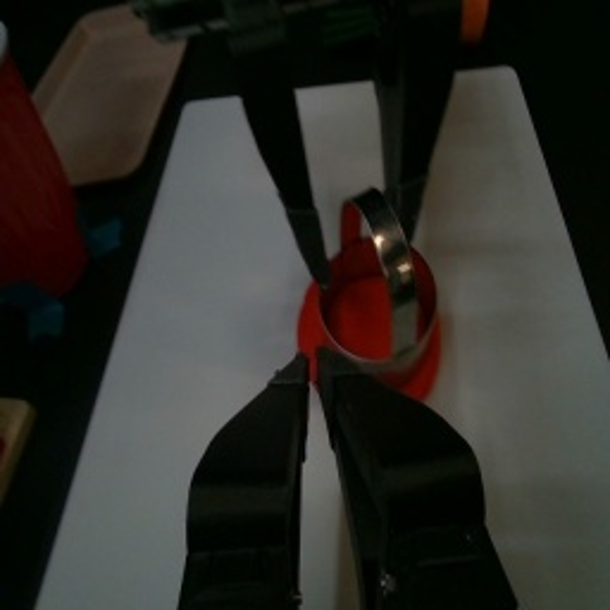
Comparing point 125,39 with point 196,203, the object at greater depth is point 125,39.
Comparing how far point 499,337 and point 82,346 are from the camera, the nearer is point 499,337.
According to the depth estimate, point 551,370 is 0.179 metres from the camera.
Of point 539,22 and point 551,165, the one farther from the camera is point 539,22.
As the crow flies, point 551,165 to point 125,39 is 0.409 metres.
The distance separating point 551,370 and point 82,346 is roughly 0.266 metres.
